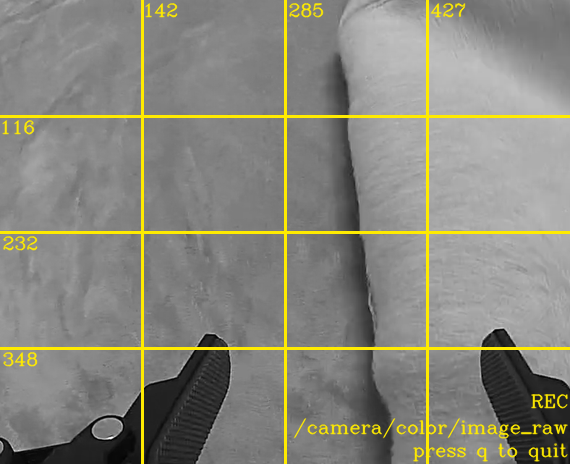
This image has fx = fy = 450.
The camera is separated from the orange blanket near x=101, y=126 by 26.7 cm.
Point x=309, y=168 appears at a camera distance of 25.0 cm.
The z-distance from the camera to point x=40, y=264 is 22.7 cm.
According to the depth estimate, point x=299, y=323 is 21.4 cm from the camera.
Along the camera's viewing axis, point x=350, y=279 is 22.3 cm out.
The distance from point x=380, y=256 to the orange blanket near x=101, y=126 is 19.4 cm.
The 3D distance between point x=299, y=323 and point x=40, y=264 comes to 14.9 cm.
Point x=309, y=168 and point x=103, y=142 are 13.0 cm apart.
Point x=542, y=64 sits 21.9 cm from the camera.
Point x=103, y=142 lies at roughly 26.1 cm from the camera.
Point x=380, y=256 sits 19.4 cm from the camera.
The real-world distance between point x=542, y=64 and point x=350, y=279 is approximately 17.1 cm.
